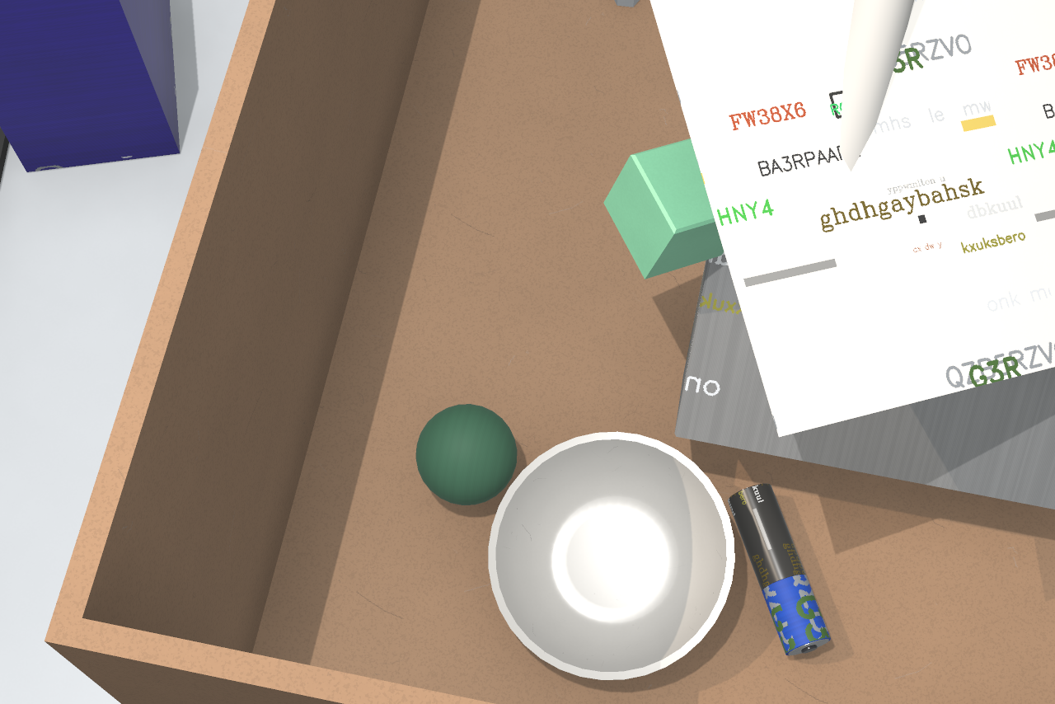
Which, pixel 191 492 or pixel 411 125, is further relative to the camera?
pixel 411 125

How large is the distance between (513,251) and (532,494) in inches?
4.54

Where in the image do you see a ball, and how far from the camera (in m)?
[466, 454], 0.632 m

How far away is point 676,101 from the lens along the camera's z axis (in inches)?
28.97

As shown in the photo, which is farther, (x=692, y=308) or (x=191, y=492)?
(x=692, y=308)

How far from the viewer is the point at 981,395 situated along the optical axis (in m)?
0.606

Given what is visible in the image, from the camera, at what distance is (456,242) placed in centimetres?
70.9

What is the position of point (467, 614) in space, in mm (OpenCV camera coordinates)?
(-23, 103, 648)

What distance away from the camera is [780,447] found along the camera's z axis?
0.625 meters

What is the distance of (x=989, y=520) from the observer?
66.2 centimetres

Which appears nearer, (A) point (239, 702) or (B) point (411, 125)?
(A) point (239, 702)

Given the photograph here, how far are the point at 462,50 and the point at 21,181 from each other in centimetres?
20.3

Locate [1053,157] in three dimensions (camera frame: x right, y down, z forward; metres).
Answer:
(0.185, -0.068, 0.581)

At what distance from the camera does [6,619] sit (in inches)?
25.60

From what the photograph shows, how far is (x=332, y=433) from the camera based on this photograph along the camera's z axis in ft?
2.219

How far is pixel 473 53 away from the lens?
74.6 cm

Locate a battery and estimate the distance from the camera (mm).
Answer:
(779, 570), 636 mm

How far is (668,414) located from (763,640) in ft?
0.326

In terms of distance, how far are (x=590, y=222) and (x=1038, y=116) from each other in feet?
0.664
